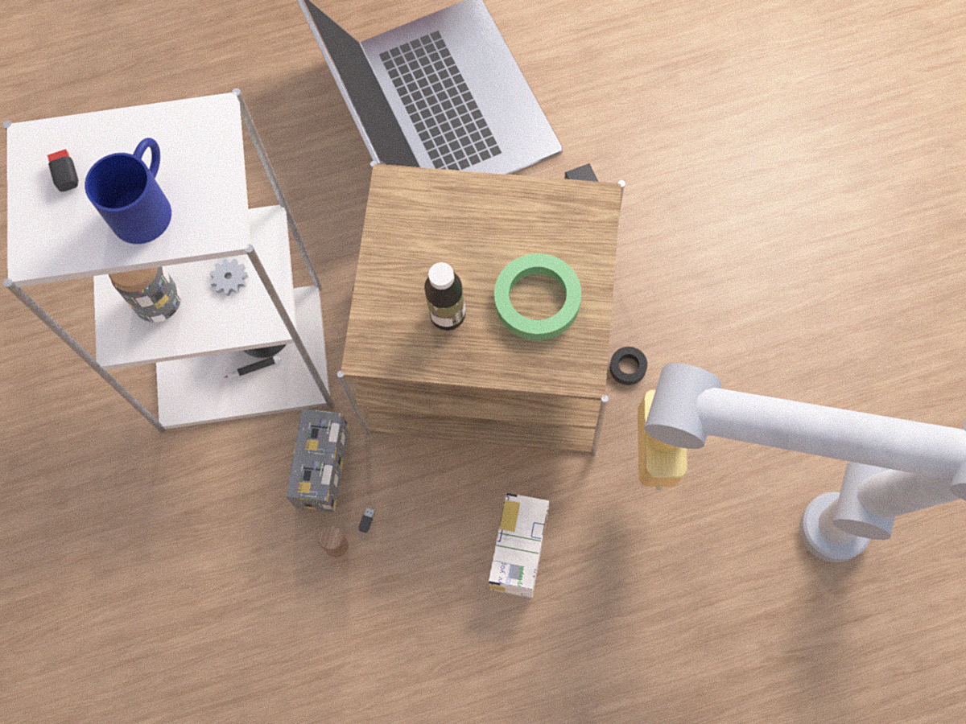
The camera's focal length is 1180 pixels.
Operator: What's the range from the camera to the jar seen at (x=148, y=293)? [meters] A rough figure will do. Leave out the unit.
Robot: 1.5
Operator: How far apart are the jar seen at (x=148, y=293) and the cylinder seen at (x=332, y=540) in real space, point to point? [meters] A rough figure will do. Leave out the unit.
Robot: 0.5
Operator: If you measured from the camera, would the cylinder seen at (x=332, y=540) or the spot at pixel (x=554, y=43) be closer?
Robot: cylinder seen at (x=332, y=540)
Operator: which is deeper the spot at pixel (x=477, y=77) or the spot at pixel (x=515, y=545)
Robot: spot at pixel (x=477, y=77)
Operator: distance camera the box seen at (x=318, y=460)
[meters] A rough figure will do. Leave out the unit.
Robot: 1.7
